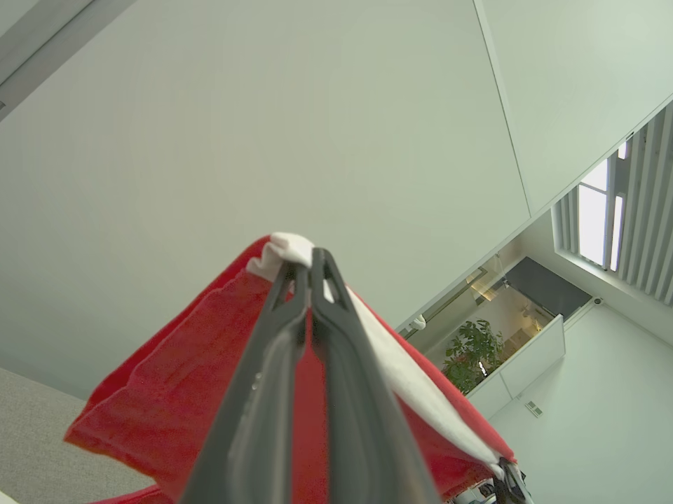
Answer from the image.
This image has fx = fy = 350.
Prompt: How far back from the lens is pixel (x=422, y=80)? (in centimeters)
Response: About 58.2 cm

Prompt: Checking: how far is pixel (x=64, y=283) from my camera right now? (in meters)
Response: About 0.503 m

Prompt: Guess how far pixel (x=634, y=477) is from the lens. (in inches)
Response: About 106.9 in

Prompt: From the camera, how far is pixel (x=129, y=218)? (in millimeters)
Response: About 499 mm

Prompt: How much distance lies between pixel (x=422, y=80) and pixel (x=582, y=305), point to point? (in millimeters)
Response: About 3831 mm

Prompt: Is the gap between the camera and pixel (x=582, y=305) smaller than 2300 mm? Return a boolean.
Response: False

